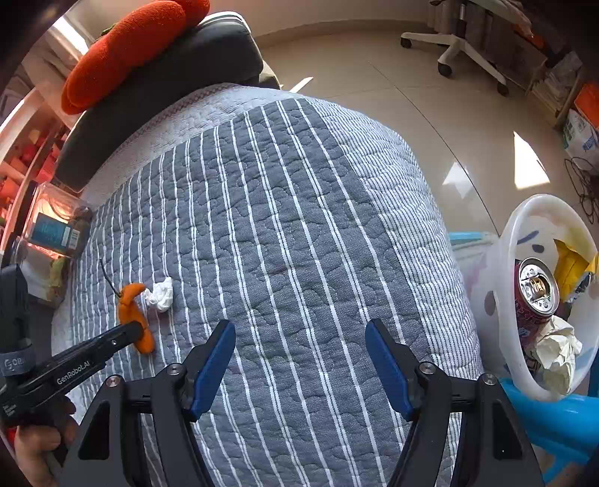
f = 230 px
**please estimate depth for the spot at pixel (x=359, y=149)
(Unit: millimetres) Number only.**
199

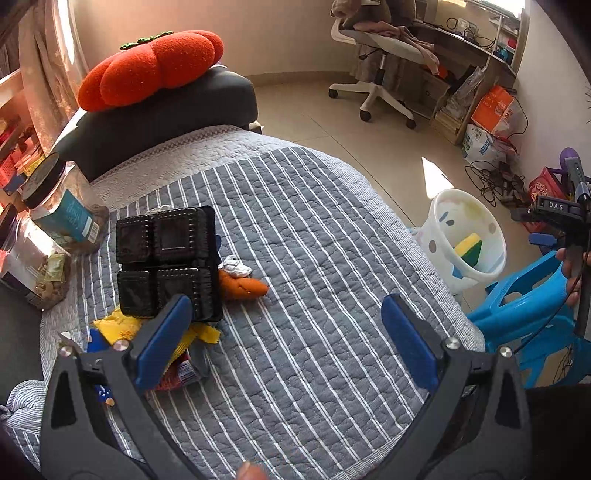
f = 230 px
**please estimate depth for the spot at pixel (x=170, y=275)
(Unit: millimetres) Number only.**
179

